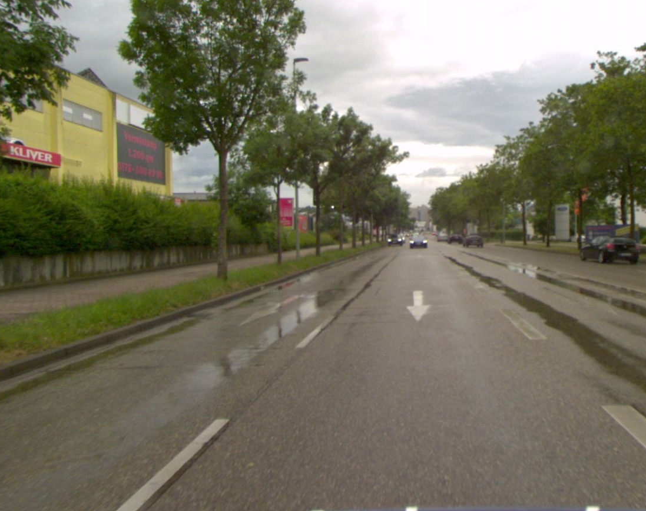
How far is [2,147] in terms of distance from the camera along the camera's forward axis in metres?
17.6

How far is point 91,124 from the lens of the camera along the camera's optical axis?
38.9m

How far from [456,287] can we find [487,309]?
4.52 m

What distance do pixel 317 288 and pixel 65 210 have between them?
8.15 metres

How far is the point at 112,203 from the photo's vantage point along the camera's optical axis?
74.0 feet

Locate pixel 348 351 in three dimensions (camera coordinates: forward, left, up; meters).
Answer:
(7.89, -0.44, -1.39)

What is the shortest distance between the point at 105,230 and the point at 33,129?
1658 centimetres

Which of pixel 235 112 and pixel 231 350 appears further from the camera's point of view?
pixel 235 112

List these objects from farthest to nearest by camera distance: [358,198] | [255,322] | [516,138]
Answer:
[516,138] > [358,198] > [255,322]

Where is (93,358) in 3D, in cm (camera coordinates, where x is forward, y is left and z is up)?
(881, 330, -152)

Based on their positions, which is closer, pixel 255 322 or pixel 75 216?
pixel 255 322

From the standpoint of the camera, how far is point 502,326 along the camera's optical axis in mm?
8907

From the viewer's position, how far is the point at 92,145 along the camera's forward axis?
38829mm

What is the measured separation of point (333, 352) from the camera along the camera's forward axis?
794 cm

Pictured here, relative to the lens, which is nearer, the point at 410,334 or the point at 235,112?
the point at 410,334

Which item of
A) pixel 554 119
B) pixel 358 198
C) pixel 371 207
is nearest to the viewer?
pixel 554 119

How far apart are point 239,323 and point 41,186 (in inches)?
432

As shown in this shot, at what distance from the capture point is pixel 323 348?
26.9 feet

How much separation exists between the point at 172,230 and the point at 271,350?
706 inches

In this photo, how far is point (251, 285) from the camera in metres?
17.2

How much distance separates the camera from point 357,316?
11243 mm

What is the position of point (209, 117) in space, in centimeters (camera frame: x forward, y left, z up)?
(1549, 296, 382)

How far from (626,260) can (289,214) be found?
33371 millimetres
